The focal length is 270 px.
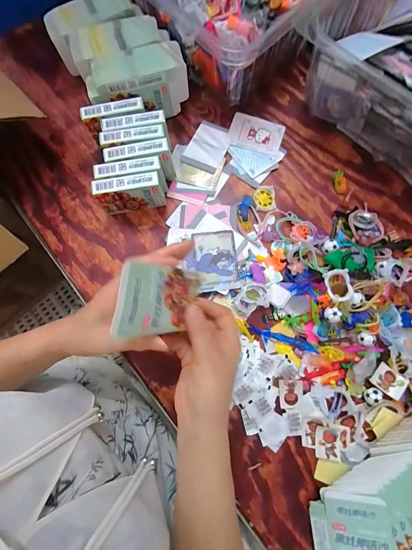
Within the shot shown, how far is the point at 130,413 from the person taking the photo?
36.8 centimetres

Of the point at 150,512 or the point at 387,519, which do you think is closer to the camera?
the point at 150,512

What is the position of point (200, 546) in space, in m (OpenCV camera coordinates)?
(-0.005, 0.258, 0.255)

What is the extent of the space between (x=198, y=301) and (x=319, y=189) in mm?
281

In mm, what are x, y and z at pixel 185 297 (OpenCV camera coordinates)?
(-22, 24, 289)

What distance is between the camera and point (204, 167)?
0.437 m

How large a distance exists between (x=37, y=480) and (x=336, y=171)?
51.5cm

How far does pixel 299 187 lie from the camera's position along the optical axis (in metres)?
0.432

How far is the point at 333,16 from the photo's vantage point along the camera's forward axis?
36.3 cm

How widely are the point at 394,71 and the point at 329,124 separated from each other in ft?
0.339

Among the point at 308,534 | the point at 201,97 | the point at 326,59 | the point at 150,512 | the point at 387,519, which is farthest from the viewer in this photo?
the point at 201,97

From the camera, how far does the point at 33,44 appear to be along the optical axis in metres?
0.493

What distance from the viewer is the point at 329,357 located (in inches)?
14.01

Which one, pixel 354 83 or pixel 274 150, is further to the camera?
pixel 274 150

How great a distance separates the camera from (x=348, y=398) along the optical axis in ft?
1.157

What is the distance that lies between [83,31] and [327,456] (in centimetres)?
68.8

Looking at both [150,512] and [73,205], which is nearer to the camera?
[150,512]

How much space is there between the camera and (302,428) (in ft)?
1.162

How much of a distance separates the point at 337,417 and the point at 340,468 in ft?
0.192

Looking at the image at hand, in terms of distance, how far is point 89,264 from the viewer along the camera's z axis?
41.1 cm

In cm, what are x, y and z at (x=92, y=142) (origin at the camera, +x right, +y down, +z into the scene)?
(-18.9, -22.2, 45.0)

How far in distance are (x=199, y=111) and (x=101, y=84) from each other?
0.530ft

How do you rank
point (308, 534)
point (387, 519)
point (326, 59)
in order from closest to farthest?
1. point (387, 519)
2. point (308, 534)
3. point (326, 59)
